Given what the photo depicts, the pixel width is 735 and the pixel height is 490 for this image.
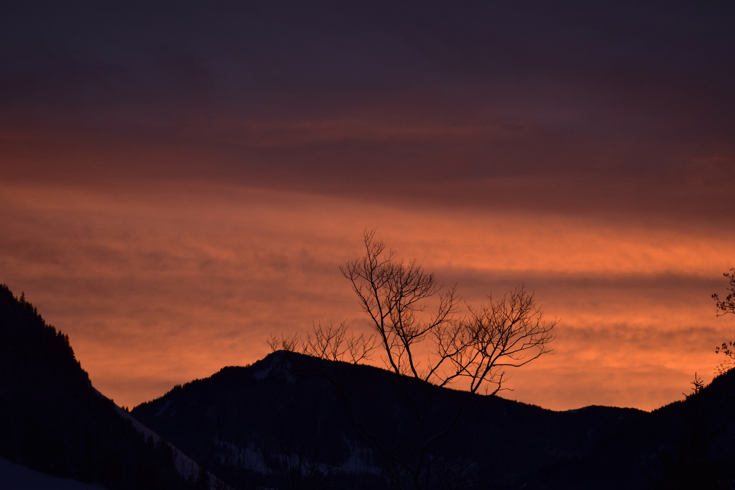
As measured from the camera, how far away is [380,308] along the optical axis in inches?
688

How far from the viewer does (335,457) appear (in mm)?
26840

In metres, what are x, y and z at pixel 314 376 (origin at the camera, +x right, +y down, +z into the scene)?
(-1.09, 2.71, 15.90)

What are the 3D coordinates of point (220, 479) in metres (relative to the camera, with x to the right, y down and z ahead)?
(-4.61, 7.40, 24.33)

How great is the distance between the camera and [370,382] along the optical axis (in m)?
18.2

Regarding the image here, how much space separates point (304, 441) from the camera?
876 inches

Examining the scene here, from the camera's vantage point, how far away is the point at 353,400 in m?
18.1

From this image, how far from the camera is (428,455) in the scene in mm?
17700

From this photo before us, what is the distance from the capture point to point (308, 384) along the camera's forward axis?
25469mm

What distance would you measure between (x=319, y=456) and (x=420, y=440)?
5.13 m

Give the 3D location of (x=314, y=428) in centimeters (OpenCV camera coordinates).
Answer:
(-158, 546, 2293)

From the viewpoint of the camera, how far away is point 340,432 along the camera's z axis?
64.4 feet

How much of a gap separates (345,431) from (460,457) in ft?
10.4

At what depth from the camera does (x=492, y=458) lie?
2645cm

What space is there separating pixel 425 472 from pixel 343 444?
8.27 m

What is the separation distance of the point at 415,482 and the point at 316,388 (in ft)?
17.5
